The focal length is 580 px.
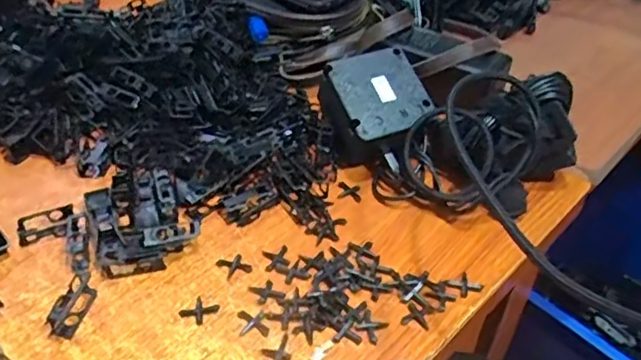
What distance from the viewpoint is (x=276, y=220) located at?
1.428 feet

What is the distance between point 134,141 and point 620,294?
2.928 feet

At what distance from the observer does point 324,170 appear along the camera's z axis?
1.536 ft

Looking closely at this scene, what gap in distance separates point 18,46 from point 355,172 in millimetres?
339

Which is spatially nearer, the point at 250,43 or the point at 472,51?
the point at 472,51

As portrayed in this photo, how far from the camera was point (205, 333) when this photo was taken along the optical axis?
35.6 cm

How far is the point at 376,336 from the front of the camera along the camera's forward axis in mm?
356

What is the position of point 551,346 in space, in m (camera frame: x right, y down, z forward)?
(0.302, 0.218, 0.765)

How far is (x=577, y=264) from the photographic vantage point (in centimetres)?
106.2

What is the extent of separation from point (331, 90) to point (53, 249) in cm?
23.9

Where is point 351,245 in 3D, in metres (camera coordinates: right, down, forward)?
(0.022, 0.047, 0.414)

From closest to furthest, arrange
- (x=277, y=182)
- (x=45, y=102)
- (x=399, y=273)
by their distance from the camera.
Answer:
(x=399, y=273) < (x=277, y=182) < (x=45, y=102)

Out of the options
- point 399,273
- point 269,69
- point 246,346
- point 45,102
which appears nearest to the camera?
point 246,346

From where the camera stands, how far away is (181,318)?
0.363 m

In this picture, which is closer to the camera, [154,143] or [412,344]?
[412,344]

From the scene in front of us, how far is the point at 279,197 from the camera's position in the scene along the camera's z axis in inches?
17.60

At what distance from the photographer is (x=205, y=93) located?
0.501 metres

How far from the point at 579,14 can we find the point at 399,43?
0.328 m

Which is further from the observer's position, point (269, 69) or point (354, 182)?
point (269, 69)

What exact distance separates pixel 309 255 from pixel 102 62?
258 millimetres

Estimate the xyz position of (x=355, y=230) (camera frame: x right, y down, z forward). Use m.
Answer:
(0.026, 0.037, 0.429)

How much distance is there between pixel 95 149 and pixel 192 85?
0.318 feet

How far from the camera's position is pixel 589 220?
1019 mm
